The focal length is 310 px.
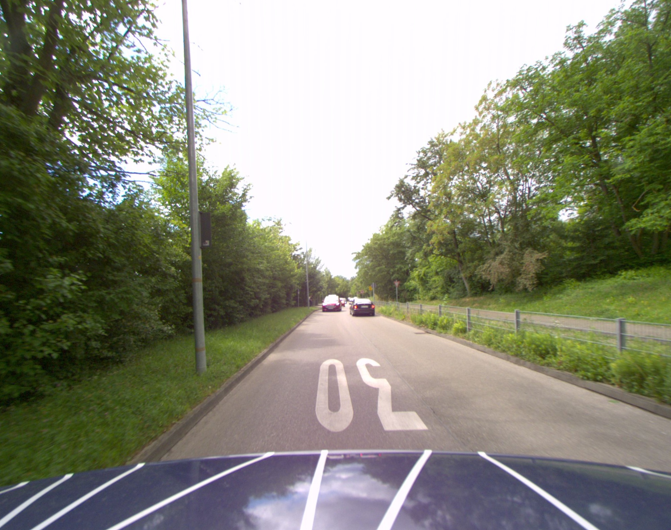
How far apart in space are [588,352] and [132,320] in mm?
7766

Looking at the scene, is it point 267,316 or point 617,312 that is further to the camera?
point 267,316

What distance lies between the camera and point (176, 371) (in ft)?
18.4

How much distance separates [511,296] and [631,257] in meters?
6.57

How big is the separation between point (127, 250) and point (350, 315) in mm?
21439

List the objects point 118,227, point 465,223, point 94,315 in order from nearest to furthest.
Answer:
point 94,315 → point 118,227 → point 465,223

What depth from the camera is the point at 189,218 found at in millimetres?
5282

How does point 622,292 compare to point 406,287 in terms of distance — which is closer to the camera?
point 622,292

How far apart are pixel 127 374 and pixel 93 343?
6.04ft

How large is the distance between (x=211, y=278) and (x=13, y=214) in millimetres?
8402

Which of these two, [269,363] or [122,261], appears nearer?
[122,261]

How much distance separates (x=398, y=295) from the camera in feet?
141

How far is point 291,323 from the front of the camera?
613 inches

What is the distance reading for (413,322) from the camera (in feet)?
48.0

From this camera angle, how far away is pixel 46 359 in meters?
3.43

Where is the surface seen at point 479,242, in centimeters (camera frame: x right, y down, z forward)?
(1324, -192, 2919)

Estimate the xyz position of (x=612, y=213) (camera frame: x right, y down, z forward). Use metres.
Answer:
(15.45, -2.77, 18.09)

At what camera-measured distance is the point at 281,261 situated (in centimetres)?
2448

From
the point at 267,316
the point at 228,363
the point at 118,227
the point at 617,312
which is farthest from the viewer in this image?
the point at 267,316

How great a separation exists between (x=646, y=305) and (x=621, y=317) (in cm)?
99

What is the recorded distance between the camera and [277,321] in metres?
15.6

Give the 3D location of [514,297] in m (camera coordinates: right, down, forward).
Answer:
(12.48, 2.38, 21.78)

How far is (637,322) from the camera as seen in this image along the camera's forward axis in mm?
11111
